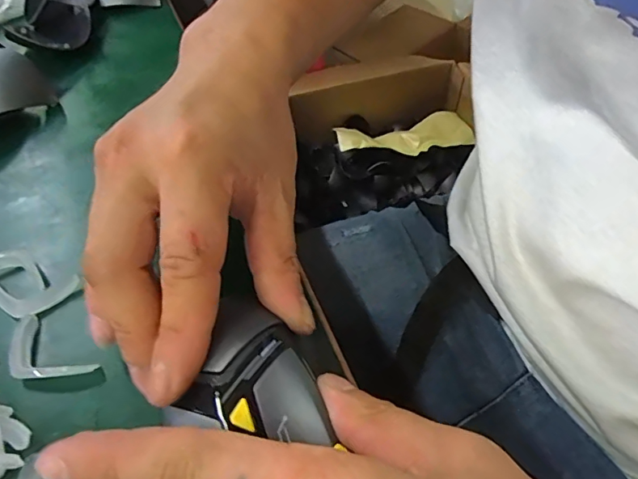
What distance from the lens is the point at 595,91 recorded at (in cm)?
23.4

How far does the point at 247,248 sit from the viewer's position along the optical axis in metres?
0.22

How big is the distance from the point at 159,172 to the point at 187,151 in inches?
0.54

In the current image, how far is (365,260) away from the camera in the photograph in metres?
0.41

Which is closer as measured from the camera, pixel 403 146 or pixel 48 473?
pixel 48 473

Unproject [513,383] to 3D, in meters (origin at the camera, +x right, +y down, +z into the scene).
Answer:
(0.119, 0.088, 0.291)

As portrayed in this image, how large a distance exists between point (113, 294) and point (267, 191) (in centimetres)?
7.7

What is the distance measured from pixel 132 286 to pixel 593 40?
0.23 metres

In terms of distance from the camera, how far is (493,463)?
0.473 ft

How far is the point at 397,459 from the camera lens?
15.4 centimetres

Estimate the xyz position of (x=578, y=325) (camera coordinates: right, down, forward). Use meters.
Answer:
(0.139, 0.046, 0.253)

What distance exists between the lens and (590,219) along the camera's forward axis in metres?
0.24

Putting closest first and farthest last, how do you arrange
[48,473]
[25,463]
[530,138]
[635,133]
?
[48,473] < [25,463] < [635,133] < [530,138]

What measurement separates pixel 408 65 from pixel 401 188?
22.7 centimetres

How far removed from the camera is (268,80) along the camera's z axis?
234 millimetres

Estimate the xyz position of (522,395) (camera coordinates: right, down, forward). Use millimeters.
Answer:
(122, 93, 284)

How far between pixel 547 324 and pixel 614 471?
0.09m

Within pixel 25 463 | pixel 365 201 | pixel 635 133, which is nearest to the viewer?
pixel 25 463

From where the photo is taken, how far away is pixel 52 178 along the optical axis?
29.6 cm

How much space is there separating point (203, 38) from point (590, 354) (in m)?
0.26

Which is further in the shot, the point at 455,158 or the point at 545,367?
the point at 455,158

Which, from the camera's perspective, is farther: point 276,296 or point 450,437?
point 276,296

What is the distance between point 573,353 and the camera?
25.2cm
